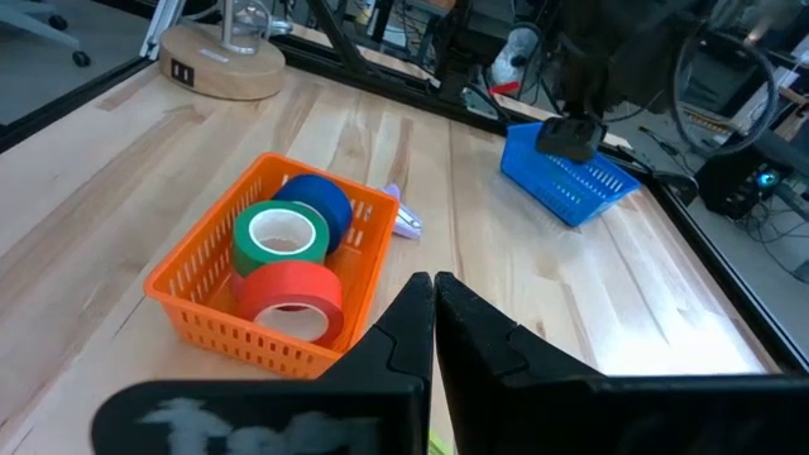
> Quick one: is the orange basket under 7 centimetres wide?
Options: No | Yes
No
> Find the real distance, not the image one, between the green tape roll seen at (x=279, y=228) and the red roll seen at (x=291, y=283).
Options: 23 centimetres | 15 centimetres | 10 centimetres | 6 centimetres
6 centimetres
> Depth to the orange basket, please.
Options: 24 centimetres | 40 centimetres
24 centimetres
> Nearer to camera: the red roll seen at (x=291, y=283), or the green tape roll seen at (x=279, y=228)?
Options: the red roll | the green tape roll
the red roll
